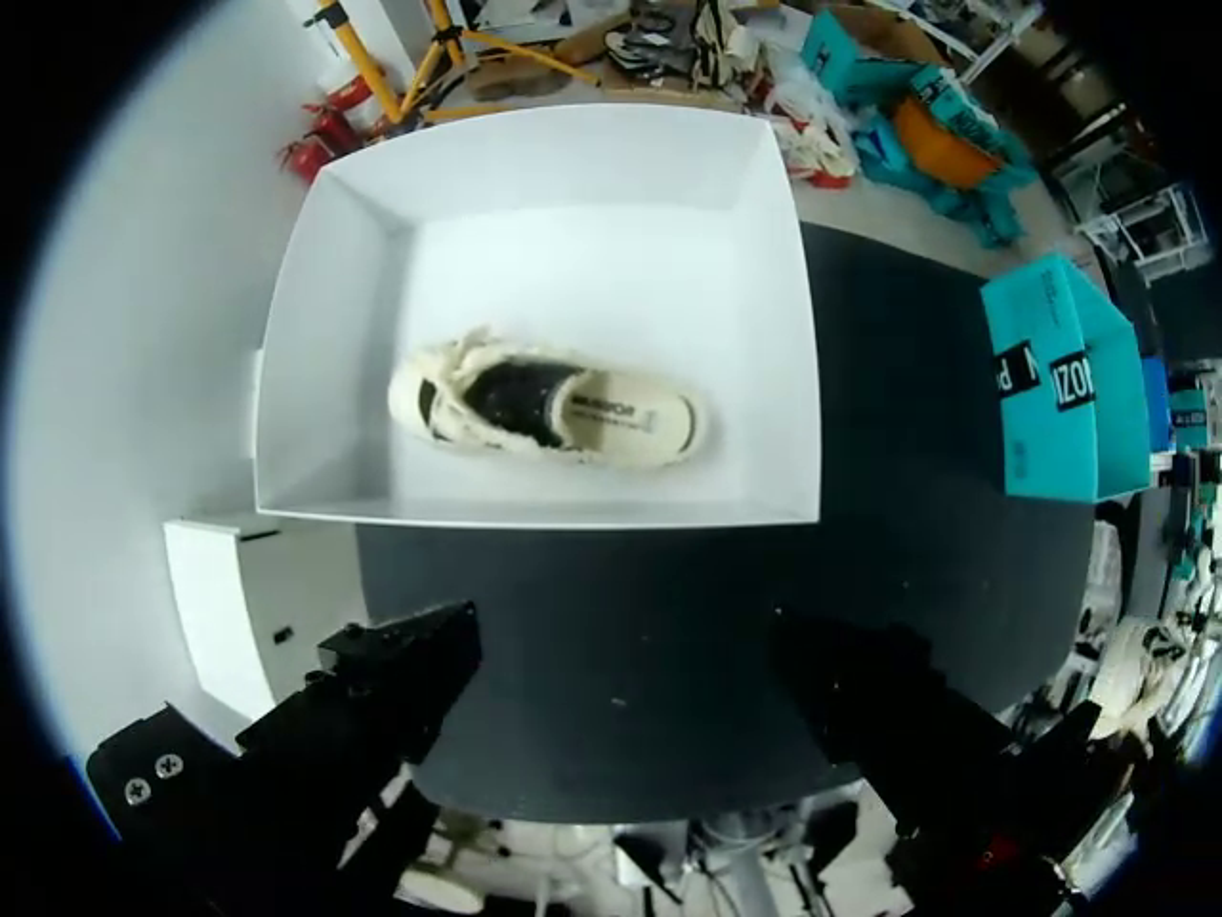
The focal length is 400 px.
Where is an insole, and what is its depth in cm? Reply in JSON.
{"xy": [634, 419], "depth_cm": 31.2}
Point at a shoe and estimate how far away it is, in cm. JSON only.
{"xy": [482, 390], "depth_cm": 27.8}
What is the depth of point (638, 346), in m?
0.340
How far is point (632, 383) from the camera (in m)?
0.313
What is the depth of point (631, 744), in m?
0.350
